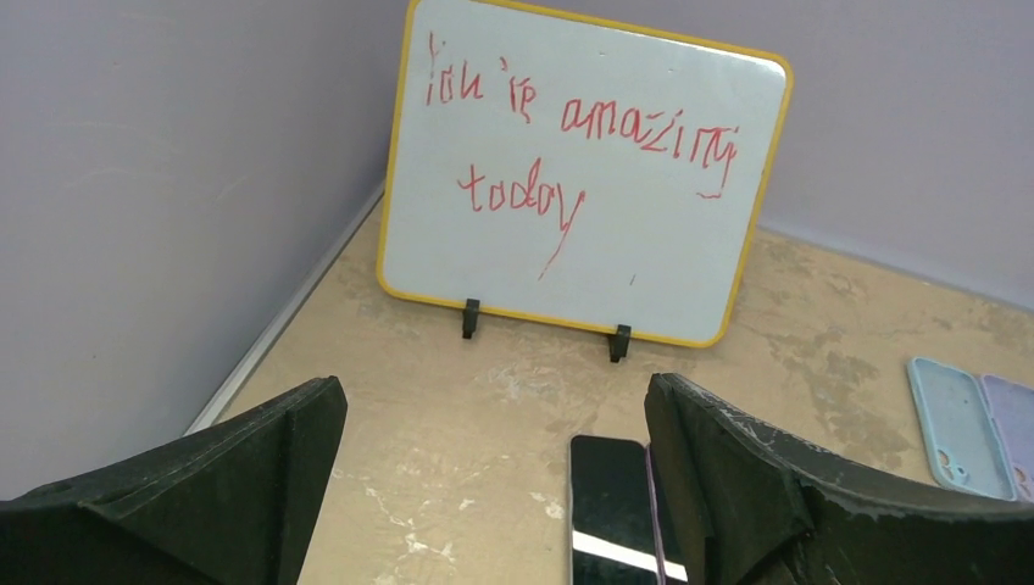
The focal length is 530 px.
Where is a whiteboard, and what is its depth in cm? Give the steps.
Position in the image: (587, 133)
Edges: (393, 139), (761, 202)
Apparent size = √((761 - 393)² + (202 - 139)²) = 373 px
True size ≈ 34.4 cm
Distance from the camera = focal length × true size / apparent size = 530 × 34.4 / 373 = 48.9 cm
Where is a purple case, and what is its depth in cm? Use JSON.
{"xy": [1010, 396], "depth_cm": 57.6}
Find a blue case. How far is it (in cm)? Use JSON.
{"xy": [960, 433], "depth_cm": 53.3}
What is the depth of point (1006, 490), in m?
0.50
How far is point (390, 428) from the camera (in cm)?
44.8
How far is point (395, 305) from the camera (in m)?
0.53
